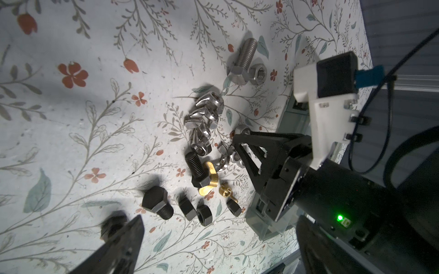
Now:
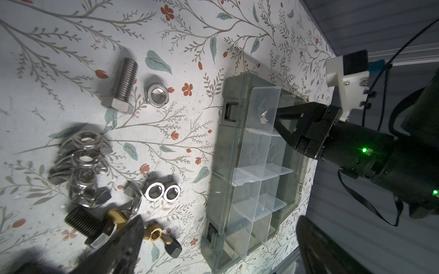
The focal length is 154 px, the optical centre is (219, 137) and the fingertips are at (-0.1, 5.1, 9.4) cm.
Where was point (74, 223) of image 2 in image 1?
[191, 164]
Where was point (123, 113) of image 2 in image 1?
[234, 84]
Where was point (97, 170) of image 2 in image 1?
[212, 125]
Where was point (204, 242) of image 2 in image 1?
[252, 212]
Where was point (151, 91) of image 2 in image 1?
[259, 70]
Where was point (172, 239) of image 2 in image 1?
[236, 200]
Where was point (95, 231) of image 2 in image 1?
[202, 174]
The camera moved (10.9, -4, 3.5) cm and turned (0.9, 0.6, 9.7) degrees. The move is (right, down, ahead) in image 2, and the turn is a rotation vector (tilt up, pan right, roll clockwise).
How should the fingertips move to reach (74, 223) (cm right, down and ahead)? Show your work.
In image 1: (191, 164)
Lens distortion: small
With the camera's turn undone = (191, 164) rotated by (-0.9, -0.6, -9.7) degrees = (194, 171)
Shift in x = 194 - 74 = 120 px
Pixels from centre = 194 - 219 = -25 px
Depth = (focal length * move right - pixels from centre * move ahead) / shift = (154 * 10.9 - (-25) * 3.5) / 120 = (1678.6 - (-87.5)) / 120 = 1766.1 / 120 = 14.7 cm
Right of the camera: about -13.9 cm
Down from the camera: about 7.7 cm
From the fingertips = (right, down, depth) - fingertips = (-13.9, 7.7, 14.7) - (-0.1, 5.1, 9.4) = (-13.8, 2.6, 5.3) cm
Between the fingers? no
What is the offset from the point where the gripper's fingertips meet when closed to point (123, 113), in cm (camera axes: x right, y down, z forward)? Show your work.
In image 1: (234, 84)
Lens distortion: small
With the camera's turn undone = (234, 84) rotated by (-0.9, -0.6, -9.7) degrees = (223, 85)
Shift in x = 223 - 123 = 100 px
Pixels from centre = 223 - 219 = 4 px
Depth = (focal length * move right - pixels from centre * move ahead) / shift = (154 * 10.9 - 4 * 3.5) / 100 = (1678.6 - 14) / 100 = 1664.6 / 100 = 16.6 cm
Right of the camera: about -10.3 cm
Down from the camera: about -2.4 cm
From the fingertips = (right, down, depth) - fingertips = (-10.3, -2.4, 16.6) - (-0.1, 5.1, 9.4) = (-10.2, -7.5, 7.2) cm
Between the fingers? no
